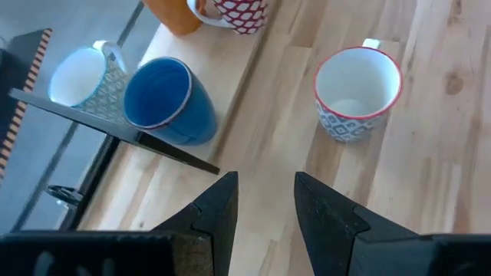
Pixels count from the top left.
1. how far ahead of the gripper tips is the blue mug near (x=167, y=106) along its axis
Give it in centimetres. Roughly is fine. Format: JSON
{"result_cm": 22}
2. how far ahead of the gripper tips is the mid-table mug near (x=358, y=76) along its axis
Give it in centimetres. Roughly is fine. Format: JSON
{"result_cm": 21}
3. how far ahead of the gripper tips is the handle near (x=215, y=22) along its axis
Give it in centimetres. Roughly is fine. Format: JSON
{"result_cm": 30}
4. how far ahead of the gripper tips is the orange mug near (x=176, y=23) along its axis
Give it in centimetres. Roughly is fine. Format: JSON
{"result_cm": 34}
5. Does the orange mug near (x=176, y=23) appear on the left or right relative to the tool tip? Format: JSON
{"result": "left"}
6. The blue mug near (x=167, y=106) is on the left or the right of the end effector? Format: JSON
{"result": "left"}
